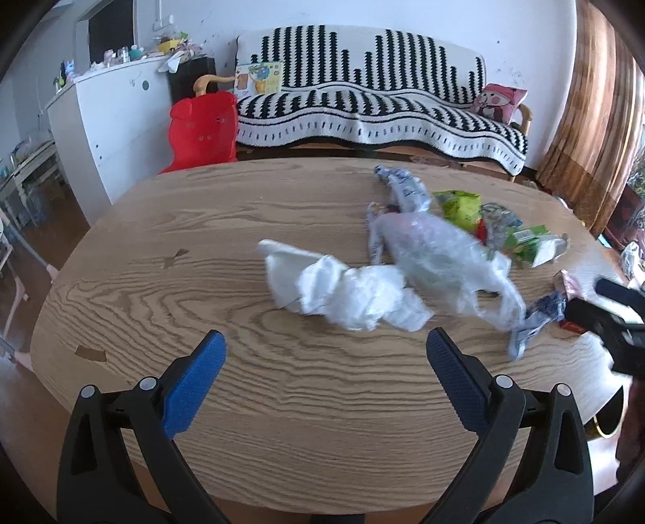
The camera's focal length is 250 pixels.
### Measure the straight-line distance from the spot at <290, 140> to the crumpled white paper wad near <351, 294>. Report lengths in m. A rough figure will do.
0.93 m

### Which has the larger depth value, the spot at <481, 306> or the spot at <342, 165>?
the spot at <342, 165>

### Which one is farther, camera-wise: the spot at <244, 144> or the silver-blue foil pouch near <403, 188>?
the spot at <244, 144>

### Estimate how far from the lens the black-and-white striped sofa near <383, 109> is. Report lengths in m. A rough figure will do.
0.86 m

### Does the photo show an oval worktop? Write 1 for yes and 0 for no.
1

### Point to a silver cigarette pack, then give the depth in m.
silver cigarette pack not visible

